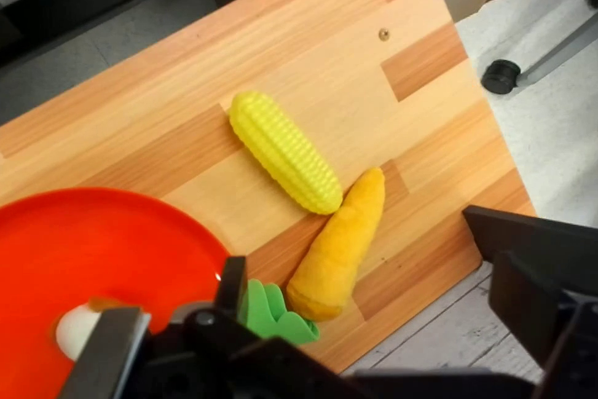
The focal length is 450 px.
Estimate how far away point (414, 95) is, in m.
0.309
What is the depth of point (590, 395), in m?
0.082
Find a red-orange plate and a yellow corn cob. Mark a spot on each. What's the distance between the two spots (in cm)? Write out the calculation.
Red-orange plate: at (72, 245), depth ≈ 26.1 cm
Yellow corn cob: at (287, 156), depth ≈ 25.9 cm
Offset across the image ≈ 13.5 cm
Depth offset = 26.1 - 25.9 = 0.2 cm
Straight-line distance = √(offset across the image² + depth offset²) = √(13.5² + 0.2²) = 13.5 cm
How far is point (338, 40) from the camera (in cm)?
29.3
